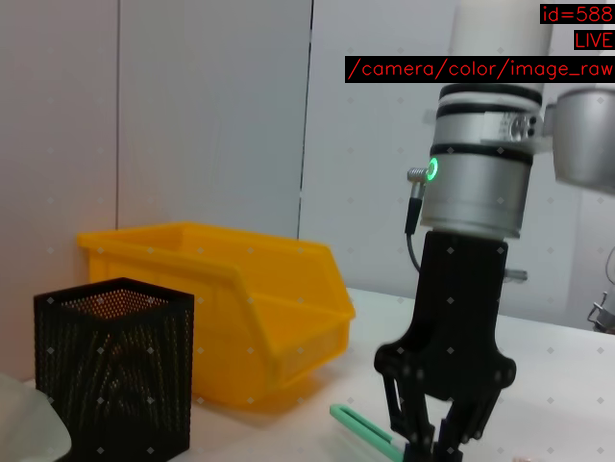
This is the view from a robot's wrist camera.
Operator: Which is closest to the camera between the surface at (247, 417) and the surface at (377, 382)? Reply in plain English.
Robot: The nearer to the camera, of the surface at (247, 417) and the surface at (377, 382), is the surface at (247, 417).
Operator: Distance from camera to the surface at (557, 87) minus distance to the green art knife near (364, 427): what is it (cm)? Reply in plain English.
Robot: The range offset of the surface at (557, 87) beyond the green art knife near (364, 427) is 37.9cm.
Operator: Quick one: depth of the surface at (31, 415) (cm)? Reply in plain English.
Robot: From the viewpoint of this photo, the surface at (31, 415) is 35.6cm away.
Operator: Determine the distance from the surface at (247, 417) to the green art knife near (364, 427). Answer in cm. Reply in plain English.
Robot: The distance of the surface at (247, 417) from the green art knife near (364, 427) is about 10.1cm.
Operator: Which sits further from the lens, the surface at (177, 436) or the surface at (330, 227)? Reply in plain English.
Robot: Of the surface at (330, 227) and the surface at (177, 436), the one with the larger depth is the surface at (330, 227).
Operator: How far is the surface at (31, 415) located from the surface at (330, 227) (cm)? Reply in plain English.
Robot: The straight-line distance between the surface at (31, 415) and the surface at (330, 227) is 63.4cm.
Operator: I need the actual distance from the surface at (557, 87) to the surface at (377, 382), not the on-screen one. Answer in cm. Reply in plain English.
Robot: Going straight from the surface at (557, 87) to the surface at (377, 382) covers 49.4cm.
